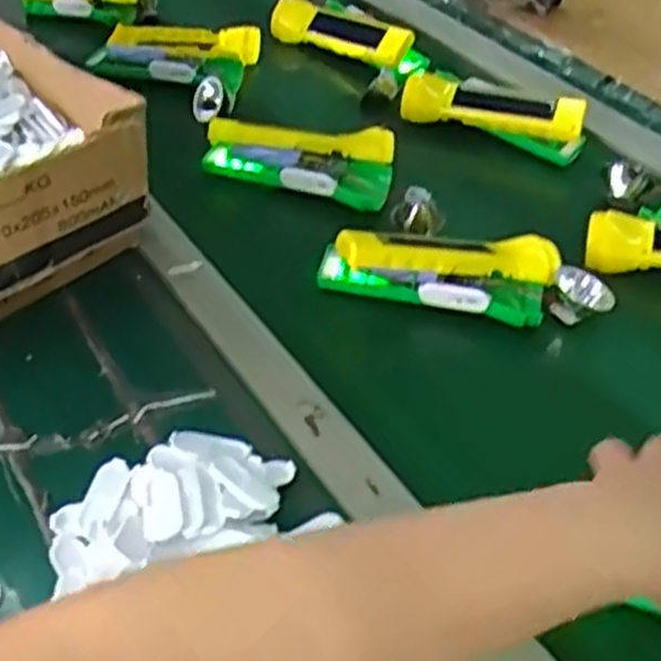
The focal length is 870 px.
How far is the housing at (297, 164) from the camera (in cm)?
81.0
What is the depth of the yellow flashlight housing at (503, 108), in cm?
84.7
